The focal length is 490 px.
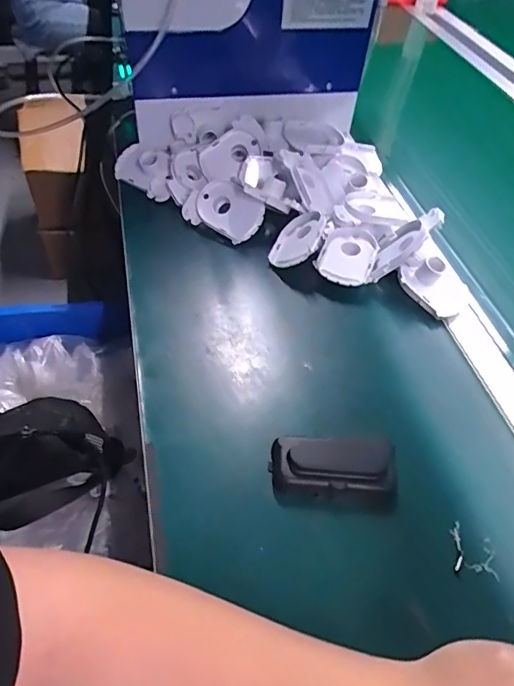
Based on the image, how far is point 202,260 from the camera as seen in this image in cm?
59.9

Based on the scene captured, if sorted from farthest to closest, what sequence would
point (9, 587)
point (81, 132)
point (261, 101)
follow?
point (81, 132) > point (261, 101) > point (9, 587)

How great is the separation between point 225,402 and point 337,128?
0.47m

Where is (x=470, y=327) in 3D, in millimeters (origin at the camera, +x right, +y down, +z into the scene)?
(245, -18, 562)

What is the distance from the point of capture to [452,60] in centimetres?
119.1

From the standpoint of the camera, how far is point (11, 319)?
71.3 cm

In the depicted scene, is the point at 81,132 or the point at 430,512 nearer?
the point at 430,512

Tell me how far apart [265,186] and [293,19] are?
0.19 m

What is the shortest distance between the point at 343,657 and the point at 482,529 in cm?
18.9

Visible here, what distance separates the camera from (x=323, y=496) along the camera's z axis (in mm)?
409

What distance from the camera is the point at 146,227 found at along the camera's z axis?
63.5 cm

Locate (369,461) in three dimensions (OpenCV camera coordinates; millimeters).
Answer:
(97, 102, 421)

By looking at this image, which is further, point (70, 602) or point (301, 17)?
point (301, 17)

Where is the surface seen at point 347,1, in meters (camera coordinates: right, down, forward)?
(0.108, -0.408, 0.584)

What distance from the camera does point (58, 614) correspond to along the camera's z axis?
254 mm

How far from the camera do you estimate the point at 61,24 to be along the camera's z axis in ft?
4.25

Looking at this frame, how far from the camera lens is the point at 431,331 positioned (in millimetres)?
551

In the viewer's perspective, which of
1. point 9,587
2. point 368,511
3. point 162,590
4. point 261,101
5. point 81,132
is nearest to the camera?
point 9,587

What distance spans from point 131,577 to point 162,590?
19 millimetres

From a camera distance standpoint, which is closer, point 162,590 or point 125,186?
point 162,590

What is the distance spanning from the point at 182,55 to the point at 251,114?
11.3 cm

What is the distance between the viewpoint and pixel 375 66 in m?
1.24

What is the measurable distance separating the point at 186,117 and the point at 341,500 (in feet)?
1.65
